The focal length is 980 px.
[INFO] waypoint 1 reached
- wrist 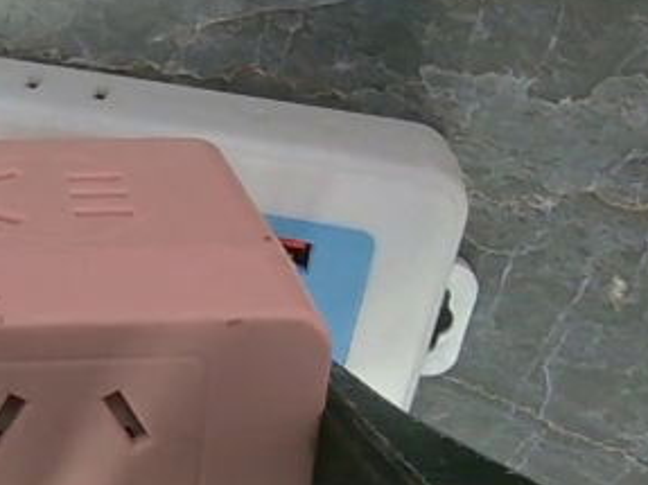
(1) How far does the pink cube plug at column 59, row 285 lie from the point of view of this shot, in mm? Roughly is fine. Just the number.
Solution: 104
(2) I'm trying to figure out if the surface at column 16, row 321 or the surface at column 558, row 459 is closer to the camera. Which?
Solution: surface at column 16, row 321
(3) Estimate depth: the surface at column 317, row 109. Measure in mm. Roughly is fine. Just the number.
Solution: 185
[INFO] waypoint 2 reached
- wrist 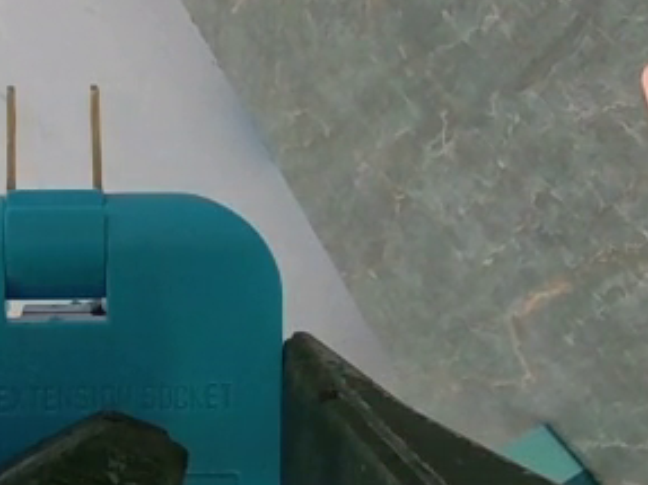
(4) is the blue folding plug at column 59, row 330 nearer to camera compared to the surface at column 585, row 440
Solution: yes
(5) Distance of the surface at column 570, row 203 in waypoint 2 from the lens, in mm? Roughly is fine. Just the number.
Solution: 454
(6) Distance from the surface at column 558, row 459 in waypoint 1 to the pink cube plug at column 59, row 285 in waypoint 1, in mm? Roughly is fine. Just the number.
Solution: 155
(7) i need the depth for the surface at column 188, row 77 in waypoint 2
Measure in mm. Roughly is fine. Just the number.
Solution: 811
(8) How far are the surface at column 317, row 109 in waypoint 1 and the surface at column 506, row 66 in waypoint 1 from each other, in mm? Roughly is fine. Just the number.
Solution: 36
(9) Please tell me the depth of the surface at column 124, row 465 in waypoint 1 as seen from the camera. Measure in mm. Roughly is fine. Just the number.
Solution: 107
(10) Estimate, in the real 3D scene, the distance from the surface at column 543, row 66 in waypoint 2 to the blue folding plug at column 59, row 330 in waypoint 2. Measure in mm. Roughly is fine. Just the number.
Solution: 321
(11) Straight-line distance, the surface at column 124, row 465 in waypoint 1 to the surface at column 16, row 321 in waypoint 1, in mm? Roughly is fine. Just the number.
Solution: 22
